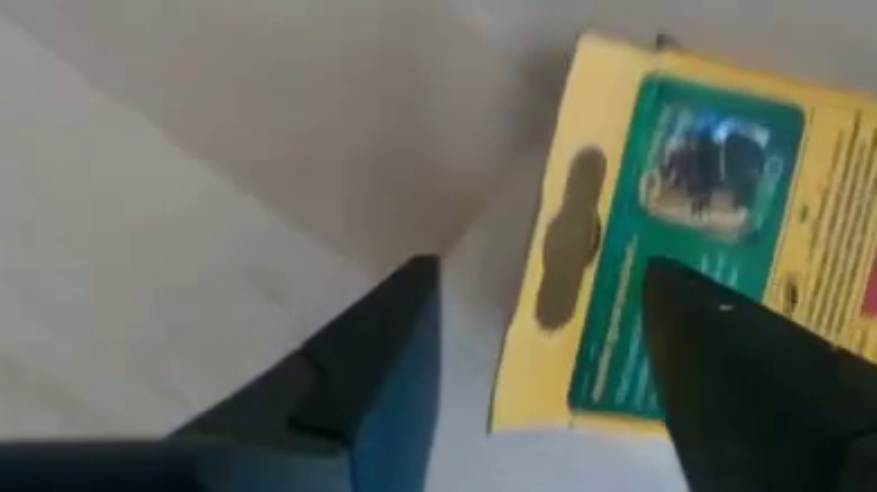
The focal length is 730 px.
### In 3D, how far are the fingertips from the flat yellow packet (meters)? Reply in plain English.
The gap from the gripper tips to the flat yellow packet is around 0.049 m.

